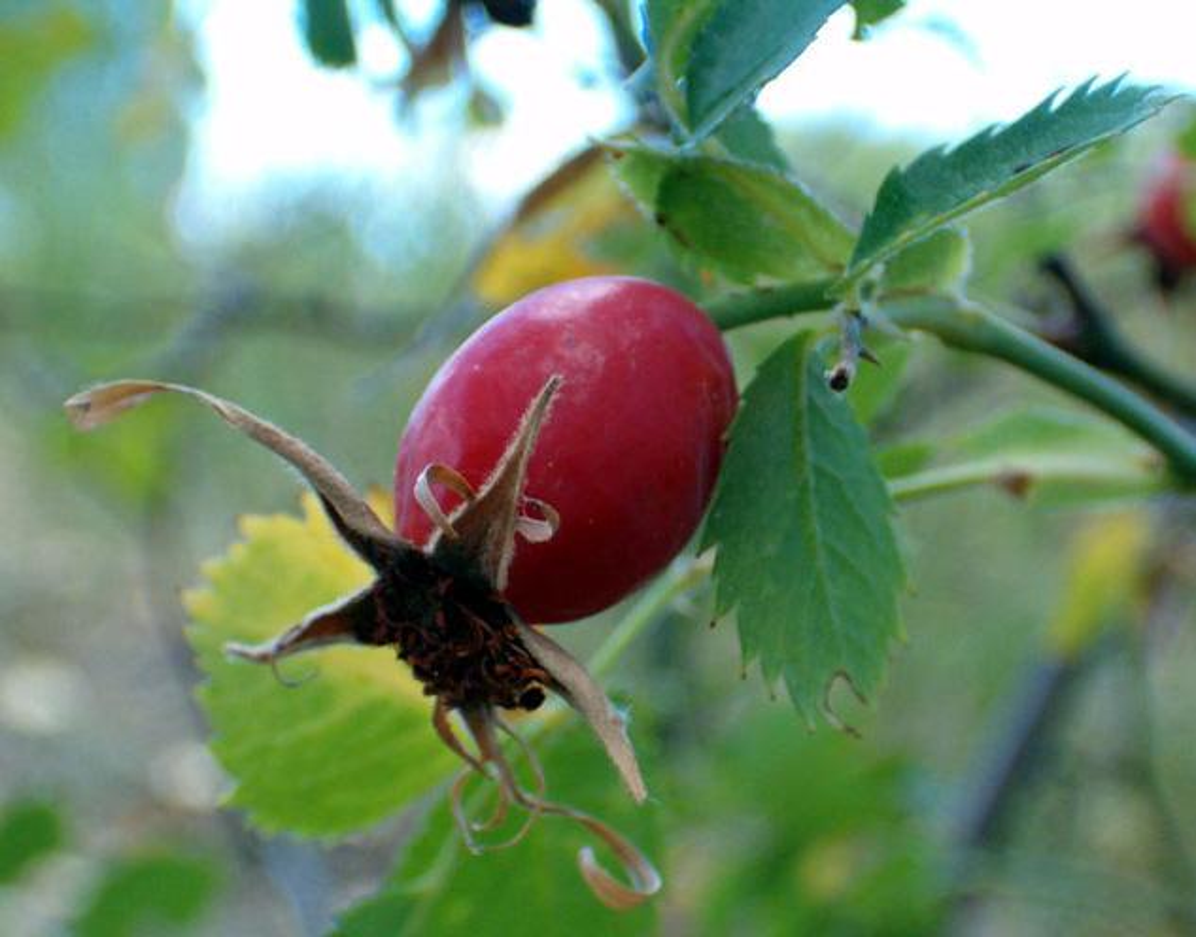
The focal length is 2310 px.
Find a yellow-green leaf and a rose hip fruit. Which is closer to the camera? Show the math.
Yellow-green leaf: pixel (318, 718), depth ≈ 15.0 cm
Rose hip fruit: pixel (588, 435), depth ≈ 11.6 cm
Depths: 11.6 < 15.0
Closer to the camera: rose hip fruit
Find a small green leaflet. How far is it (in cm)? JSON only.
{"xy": [805, 537], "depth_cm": 12.4}
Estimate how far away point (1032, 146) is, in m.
0.115
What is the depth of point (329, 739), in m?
0.151
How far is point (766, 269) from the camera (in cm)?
12.9
